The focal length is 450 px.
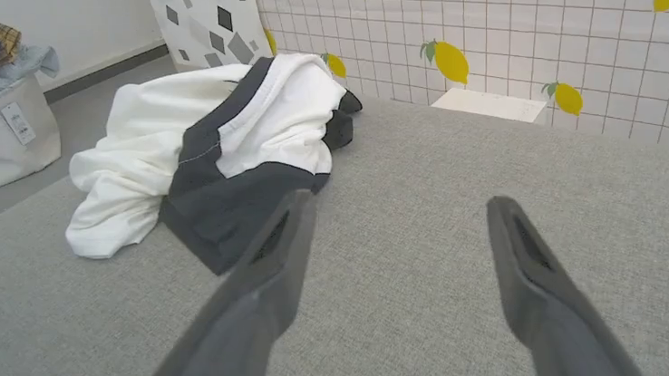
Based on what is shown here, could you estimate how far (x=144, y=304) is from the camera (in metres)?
0.300

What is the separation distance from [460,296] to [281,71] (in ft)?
0.703

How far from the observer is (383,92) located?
44.29 inches

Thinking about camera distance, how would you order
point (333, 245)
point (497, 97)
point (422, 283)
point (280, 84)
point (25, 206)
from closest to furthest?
point (422, 283), point (333, 245), point (280, 84), point (25, 206), point (497, 97)

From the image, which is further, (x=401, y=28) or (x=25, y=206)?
(x=401, y=28)

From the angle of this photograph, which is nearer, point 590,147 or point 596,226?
point 596,226

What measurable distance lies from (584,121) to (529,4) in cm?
24.9

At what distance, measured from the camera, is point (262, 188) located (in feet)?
1.021

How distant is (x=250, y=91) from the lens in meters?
0.342

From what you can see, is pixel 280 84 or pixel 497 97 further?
pixel 497 97

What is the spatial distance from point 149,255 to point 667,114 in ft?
2.744

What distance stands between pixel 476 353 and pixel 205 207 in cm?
19.7

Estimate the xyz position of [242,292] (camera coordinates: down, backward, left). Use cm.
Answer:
(1.9, -8.5, 1.6)

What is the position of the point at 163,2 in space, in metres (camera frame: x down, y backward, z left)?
(-0.610, -1.491, 0.556)

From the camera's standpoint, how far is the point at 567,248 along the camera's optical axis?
0.847 feet

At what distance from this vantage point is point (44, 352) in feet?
0.937

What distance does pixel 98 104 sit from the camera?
171.8 centimetres

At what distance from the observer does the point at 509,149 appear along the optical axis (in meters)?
0.359

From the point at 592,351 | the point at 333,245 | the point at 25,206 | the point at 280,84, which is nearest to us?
the point at 592,351

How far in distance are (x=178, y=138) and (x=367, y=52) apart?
2.719 feet

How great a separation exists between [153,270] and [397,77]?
2.826 feet

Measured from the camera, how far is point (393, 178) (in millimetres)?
353

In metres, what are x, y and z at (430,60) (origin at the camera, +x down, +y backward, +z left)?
(-0.290, -0.985, -0.218)
